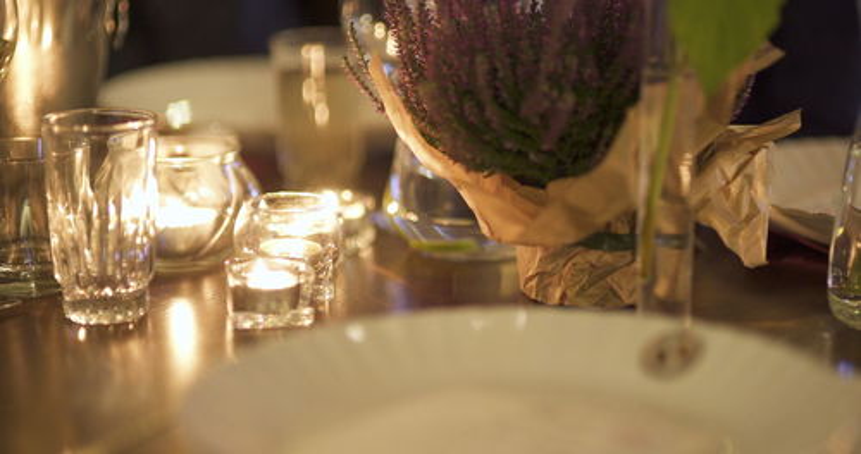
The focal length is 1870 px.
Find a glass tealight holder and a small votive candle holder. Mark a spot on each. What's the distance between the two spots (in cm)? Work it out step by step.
Glass tealight holder: pixel (198, 200), depth ≈ 111.6 cm
Small votive candle holder: pixel (269, 293), depth ≈ 99.1 cm
Offset in the image plane ≈ 7.4 cm
Depth offset = 111.6 − 99.1 = 12.5 cm
Total distance = √(offset in the image plane² + depth offset²) = √(7.4² + 12.5²) = 14.5 cm
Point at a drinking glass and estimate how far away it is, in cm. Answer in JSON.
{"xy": [102, 210], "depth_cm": 99.3}
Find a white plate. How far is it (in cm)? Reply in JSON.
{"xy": [209, 92], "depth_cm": 187.9}
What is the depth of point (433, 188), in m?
1.12
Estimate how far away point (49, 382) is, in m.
0.93
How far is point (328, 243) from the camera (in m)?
1.07
